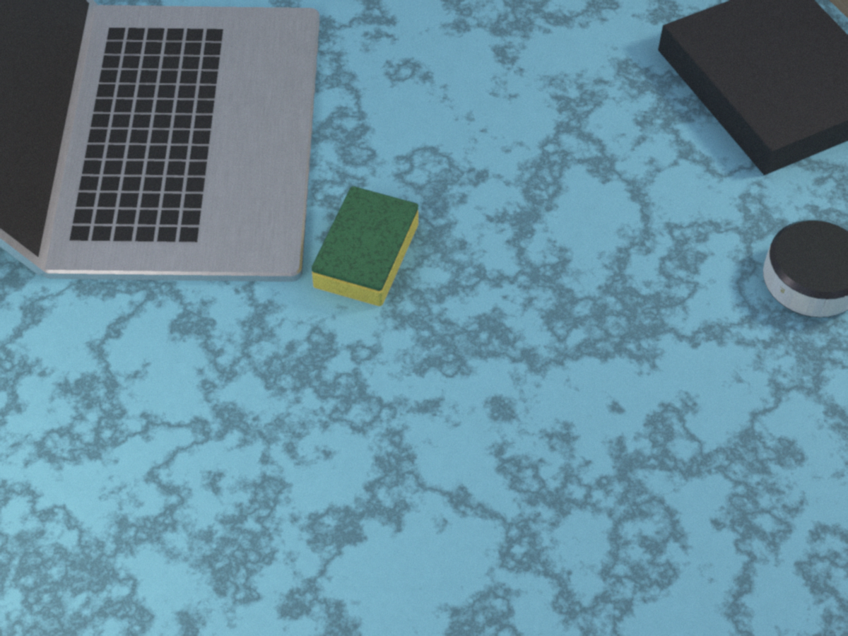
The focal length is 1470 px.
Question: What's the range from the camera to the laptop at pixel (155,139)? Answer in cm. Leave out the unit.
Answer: 134

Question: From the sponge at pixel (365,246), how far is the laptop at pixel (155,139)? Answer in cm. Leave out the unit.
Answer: 24

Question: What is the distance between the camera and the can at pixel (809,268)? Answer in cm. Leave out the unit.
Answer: 124

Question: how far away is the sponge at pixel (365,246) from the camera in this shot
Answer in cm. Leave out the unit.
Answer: 125

